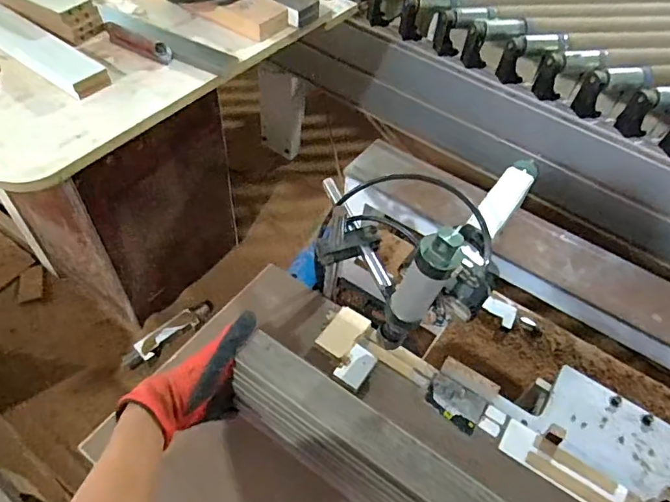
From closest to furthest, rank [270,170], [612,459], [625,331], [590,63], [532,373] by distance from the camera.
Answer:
[612,459] → [625,331] → [532,373] → [590,63] → [270,170]

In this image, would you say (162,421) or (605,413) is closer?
(162,421)

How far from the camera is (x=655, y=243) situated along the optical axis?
4.354ft

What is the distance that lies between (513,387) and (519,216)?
1.126ft

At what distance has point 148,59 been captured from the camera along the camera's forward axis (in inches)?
32.41

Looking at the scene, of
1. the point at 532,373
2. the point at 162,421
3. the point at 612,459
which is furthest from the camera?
the point at 532,373

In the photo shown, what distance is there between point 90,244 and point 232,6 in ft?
2.21

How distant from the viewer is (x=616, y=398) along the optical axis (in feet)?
2.58

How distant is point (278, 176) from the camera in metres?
2.10

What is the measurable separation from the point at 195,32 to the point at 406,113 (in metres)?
0.84

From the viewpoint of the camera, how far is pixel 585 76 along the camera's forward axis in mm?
1233

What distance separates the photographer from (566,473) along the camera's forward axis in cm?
64.8

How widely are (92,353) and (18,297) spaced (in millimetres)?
328

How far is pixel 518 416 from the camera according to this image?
757 mm

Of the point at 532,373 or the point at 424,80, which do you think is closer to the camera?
the point at 532,373

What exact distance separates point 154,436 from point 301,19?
30.99 inches

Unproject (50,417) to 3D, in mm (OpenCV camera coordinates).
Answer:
(-793, 465, 1370)

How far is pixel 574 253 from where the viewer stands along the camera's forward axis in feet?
3.02

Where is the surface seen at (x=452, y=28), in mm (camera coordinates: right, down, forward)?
(317, -599, 1318)

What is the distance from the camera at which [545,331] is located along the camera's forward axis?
109.1 cm

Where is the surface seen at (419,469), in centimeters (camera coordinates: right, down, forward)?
(8.4, 21.9, 49.1)

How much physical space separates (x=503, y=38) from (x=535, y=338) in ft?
2.53

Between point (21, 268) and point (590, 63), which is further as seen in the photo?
point (21, 268)
